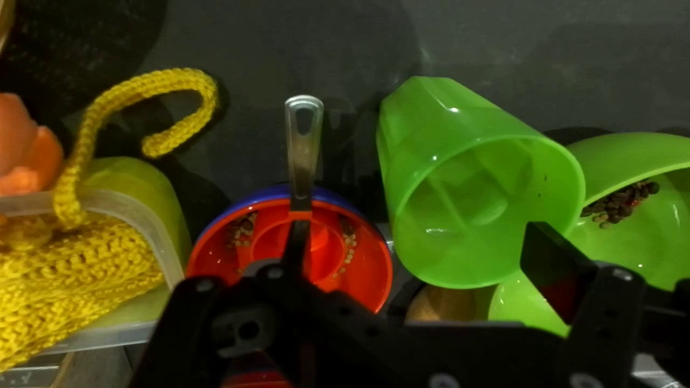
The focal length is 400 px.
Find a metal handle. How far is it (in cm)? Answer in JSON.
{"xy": [303, 141], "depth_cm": 21.0}
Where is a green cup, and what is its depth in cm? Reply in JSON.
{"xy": [480, 177], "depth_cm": 24.2}
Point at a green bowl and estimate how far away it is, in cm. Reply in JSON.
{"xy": [643, 244], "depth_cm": 32.0}
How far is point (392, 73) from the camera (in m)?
0.249
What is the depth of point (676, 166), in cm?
19.2
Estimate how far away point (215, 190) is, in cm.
28.3
